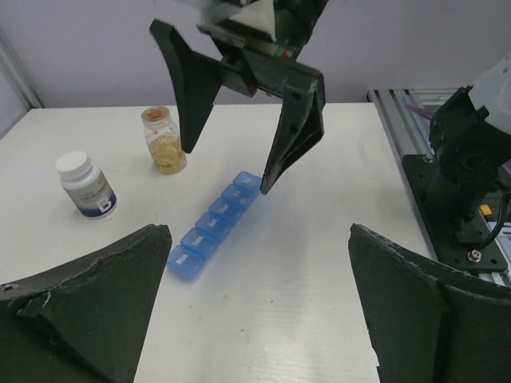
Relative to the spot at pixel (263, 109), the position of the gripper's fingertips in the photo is lower.
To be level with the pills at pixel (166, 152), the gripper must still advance 26cm.
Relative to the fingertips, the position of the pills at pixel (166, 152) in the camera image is higher.
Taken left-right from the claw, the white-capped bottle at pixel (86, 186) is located 22cm left.
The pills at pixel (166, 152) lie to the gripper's left.
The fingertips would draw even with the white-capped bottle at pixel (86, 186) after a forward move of 17cm.
